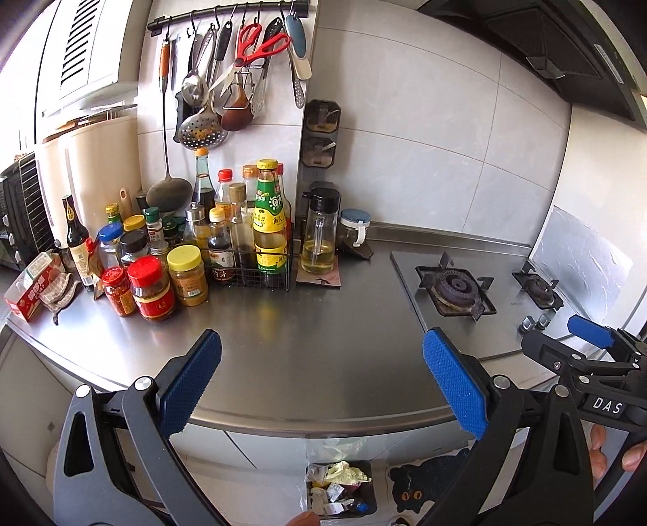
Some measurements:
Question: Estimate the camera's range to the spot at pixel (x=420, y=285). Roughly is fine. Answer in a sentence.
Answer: The distance from the camera to the spot at pixel (x=420, y=285) comes out to 23 inches.

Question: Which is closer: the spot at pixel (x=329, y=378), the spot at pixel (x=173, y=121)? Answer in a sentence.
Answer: Of the spot at pixel (x=329, y=378) and the spot at pixel (x=173, y=121), the shallower in depth is the spot at pixel (x=329, y=378).

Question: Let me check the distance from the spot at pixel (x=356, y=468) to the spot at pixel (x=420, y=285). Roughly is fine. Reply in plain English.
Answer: Straight-line distance, the spot at pixel (x=356, y=468) to the spot at pixel (x=420, y=285): 23 inches.

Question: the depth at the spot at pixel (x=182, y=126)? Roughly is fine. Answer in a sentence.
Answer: In this image, the depth of the spot at pixel (x=182, y=126) is roughly 16 inches.

